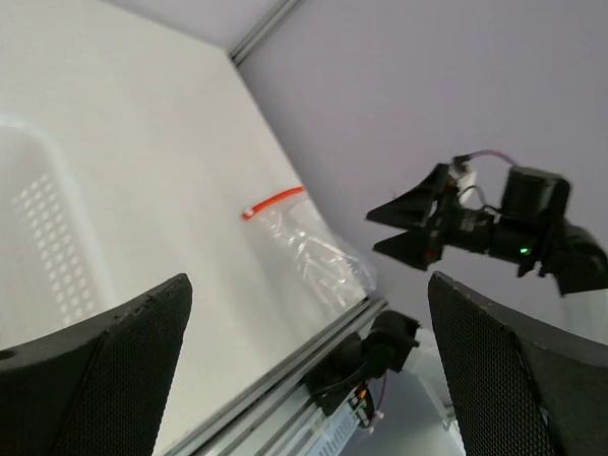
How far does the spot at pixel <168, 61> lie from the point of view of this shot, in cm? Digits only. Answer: 77.3
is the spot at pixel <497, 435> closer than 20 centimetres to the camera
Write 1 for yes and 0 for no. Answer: 1
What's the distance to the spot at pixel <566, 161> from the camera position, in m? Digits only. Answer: 0.730
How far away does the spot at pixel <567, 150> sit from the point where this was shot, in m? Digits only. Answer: 0.727
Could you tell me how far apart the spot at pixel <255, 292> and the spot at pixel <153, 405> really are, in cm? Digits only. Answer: 51.6
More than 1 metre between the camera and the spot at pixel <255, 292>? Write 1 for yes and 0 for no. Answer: 0
